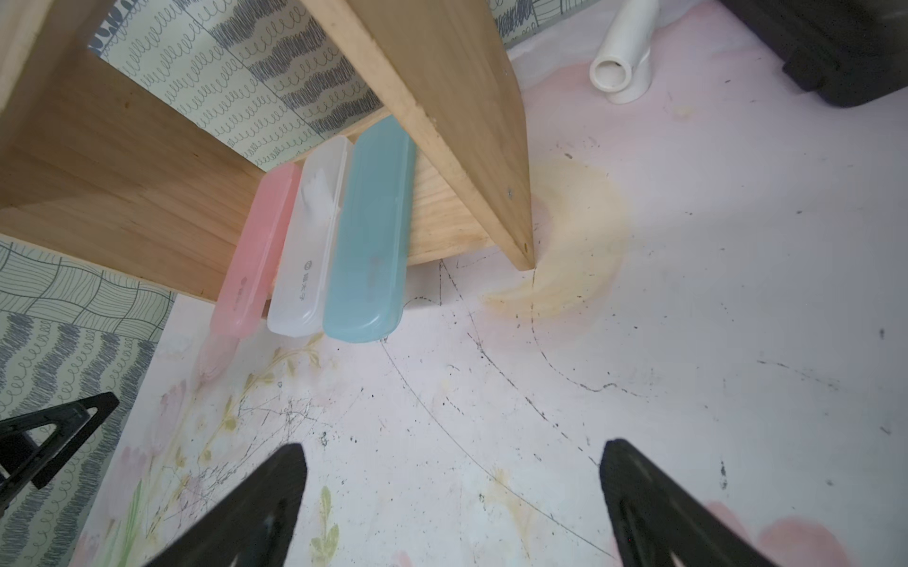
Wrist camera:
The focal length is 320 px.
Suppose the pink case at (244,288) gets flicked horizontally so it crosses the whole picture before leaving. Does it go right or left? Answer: right
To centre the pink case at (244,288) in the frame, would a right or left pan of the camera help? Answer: left
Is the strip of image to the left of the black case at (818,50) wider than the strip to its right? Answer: yes
